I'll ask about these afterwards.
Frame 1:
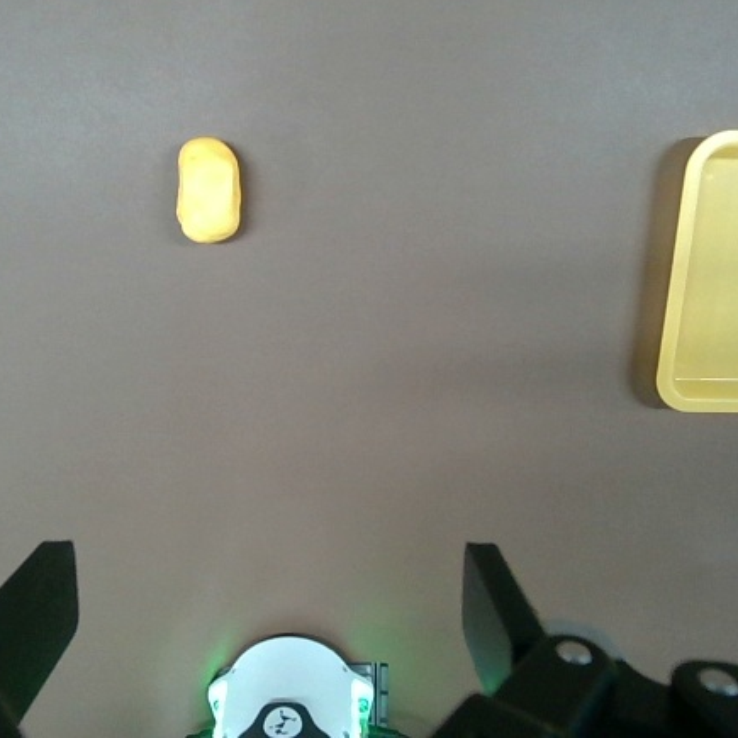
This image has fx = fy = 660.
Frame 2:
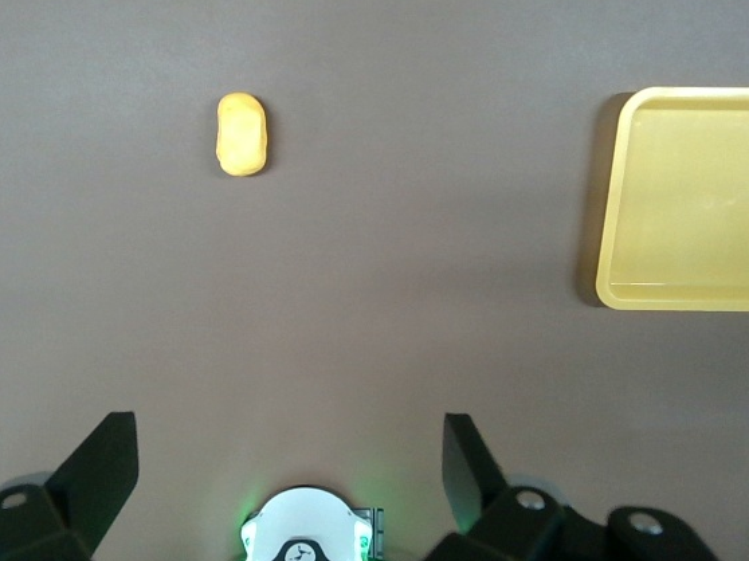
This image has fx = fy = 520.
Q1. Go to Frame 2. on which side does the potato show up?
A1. Left

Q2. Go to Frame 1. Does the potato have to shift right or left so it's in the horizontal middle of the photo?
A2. Right

